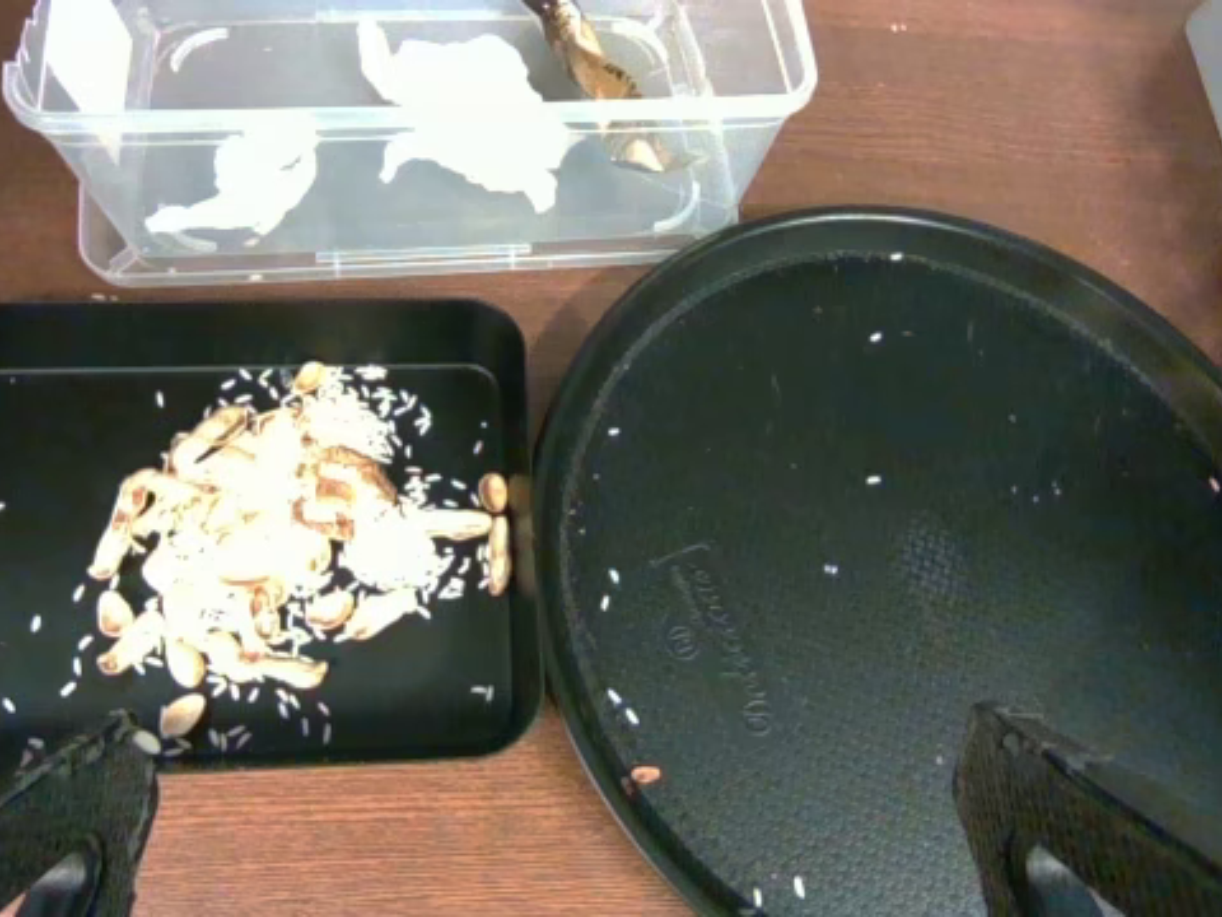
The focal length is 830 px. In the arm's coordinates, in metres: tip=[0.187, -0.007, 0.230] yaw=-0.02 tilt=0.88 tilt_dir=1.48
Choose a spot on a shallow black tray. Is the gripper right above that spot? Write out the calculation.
Shallow black tray: at (3, 406)
Where the gripper would land: (501, 803)
Gap right in the picture ≈ -0.223 m
Gap up in the picture ≈ 0.156 m
Picture right, in the arm's axes = (cos(yaw), sin(yaw)) = (cos(-0.02), sin(-0.02)) = (1.000, -0.020)
Picture up, in the arm's axes = (-sin(yaw), cos(yaw)) = (0.020, 1.000)
Move = gap right × picture right + gap up × picture up = -0.223 × (1.000, -0.020) + 0.156 × (0.020, 1.000) = (-0.220, 0.160) m
New position = tip + move = (0.187, -0.007) + (-0.220, 0.160) = (-0.033, 0.153) m
Distance to move = √((-0.220)² + 0.160²) = 0.272 m
Lined up (within 0.02 m)? 0.272 ≥ 0.02, so no
